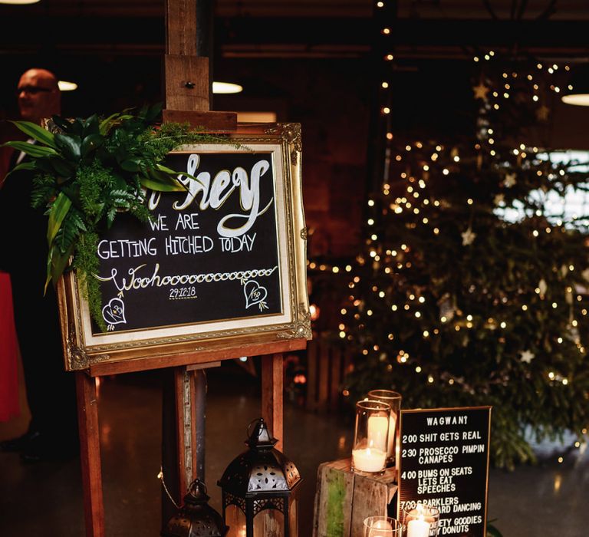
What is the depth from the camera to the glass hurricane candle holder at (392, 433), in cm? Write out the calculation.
Edges: (372, 390), (394, 464)
Real span across the view ≈ 28.4 cm
Apparent span = √((394 - 372)² + (464 - 390)²) = 77 px
Focal length ≈ 700 px
Depth = focal length · real span / apparent span = 700 · 28.4 / 77 = 258.2 cm
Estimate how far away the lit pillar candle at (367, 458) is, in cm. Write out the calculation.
Edges: (351, 460), (386, 460)
Real span across the view ≈ 12.0 cm
Apparent span = 386 - 351 = 35 px
Depth = focal length · real span / apparent span = 700 · 12.0 / 35 = 240.0 cm
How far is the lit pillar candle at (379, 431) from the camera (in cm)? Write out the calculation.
Edges: (378, 415), (377, 448)
Real span across the view ≈ 11.6 cm
Apparent span = √((378 - 377)² + (448 - 415)²) = 33 px
Depth = focal length · real span / apparent span = 700 · 11.6 / 33 = 246.1 cm
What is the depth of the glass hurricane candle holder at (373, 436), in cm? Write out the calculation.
Edges: (374, 400), (367, 473)
Real span across the view ≈ 25.8 cm
Apparent span = √((374 - 367)² + (473 - 400)²) = 73 px
Depth = focal length · real span / apparent span = 700 · 25.8 / 73 = 247.4 cm
